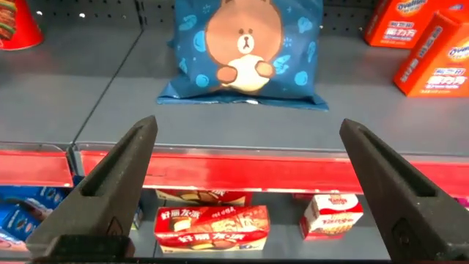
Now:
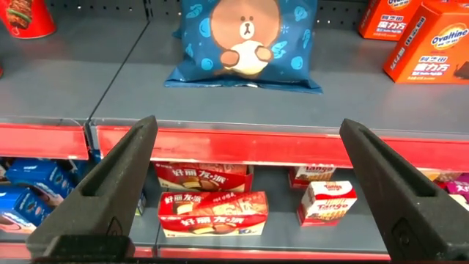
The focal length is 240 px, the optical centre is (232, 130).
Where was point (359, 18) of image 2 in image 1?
[365, 25]
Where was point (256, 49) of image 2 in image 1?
[256, 64]
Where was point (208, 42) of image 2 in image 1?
[203, 57]
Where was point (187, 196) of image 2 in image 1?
[184, 212]
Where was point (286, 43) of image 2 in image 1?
[289, 57]
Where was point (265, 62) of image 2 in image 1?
[266, 78]
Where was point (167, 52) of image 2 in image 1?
[161, 64]
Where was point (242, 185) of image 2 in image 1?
[243, 198]
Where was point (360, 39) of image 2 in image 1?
[367, 47]
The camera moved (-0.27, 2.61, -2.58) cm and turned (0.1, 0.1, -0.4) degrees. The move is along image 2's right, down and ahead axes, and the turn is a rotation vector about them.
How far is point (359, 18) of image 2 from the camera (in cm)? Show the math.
In image 1: (365, 25)
Lens distortion: small
With the camera's turn undone = (365, 25) rotated by (-0.1, -0.1, 0.4) degrees = (365, 27)
Disparity in y = 27 - 18 = 9 px, too small to triangulate
Estimated depth ≈ 46.8 cm
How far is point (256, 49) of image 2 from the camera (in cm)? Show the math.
In image 1: (256, 64)
Lens distortion: small
With the camera's turn undone = (256, 64) rotated by (-0.1, -0.1, 0.4) degrees = (256, 65)
Disparity in y = 65 - 49 = 16 px
Pixels from centre = 65 - 130 = -65 px
Depth = (focal length · move down - pixels from centre · move ahead) / disparity = (240 · 2.61 - (-65) · (-2.58)) / 16 = (626.4 - 167.7) / 16 = 458.7 / 16 = 28.7 cm
